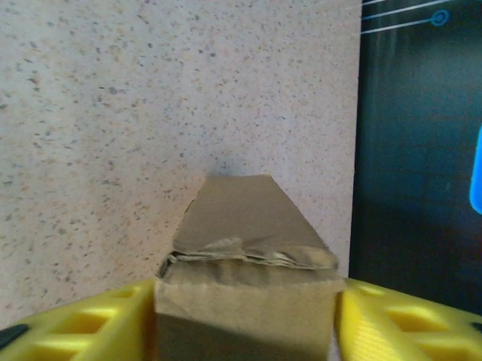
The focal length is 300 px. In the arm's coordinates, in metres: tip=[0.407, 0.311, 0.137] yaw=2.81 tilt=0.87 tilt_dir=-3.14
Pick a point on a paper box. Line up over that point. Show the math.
Paper box: at (245, 226)
Going straight down, the gripper lands at: (246, 292)
Gap right in the picture ≈ 0.011 m
Gap up in the picture ≈ 0.018 m
Picture right, in the arm's axes = (cos(yaw), sin(yaw)) = (cos(2.81), sin(2.81)) = (-0.946, 0.326)
Picture up, in the arm's axes = (-sin(yaw), cos(yaw)) = (-0.326, -0.946)
Move = gap right × picture right + gap up × picture up = 0.011 × (-0.946, 0.326) + 0.018 × (-0.326, -0.946) = (-0.016, -0.013) m
Goal = tip + move = (0.407, 0.311) + (-0.016, -0.013) = (0.391, 0.298) m
Length of the move = √((-0.016)² + (-0.013)²) = 0.021 m
Lined up before moving (within 0.02 m)? 0.021 ≥ 0.02, so no
